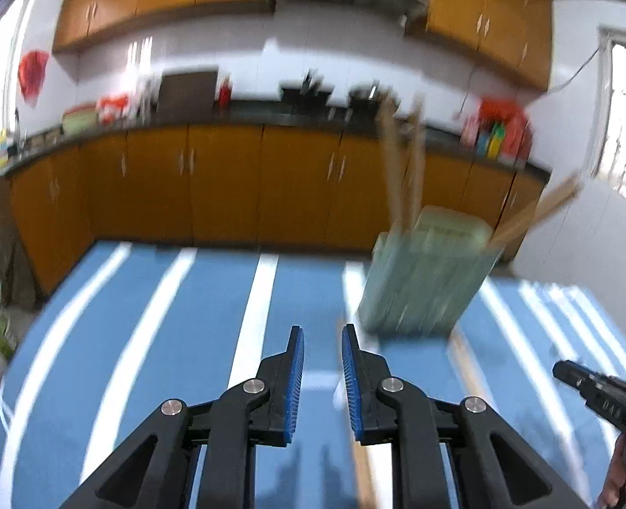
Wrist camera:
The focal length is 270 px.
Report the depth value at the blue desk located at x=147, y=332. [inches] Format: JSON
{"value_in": 10.7}
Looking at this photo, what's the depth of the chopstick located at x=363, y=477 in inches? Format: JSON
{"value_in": 6.7}
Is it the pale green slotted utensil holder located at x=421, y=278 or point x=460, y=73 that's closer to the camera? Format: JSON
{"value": "pale green slotted utensil holder located at x=421, y=278"}
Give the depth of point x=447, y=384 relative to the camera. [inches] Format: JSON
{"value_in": 10.3}
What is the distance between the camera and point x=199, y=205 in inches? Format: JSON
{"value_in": 53.3}
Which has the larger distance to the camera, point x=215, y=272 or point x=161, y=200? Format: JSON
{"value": "point x=161, y=200"}
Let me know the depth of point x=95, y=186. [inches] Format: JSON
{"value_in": 47.0}
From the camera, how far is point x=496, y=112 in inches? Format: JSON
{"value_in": 57.3}
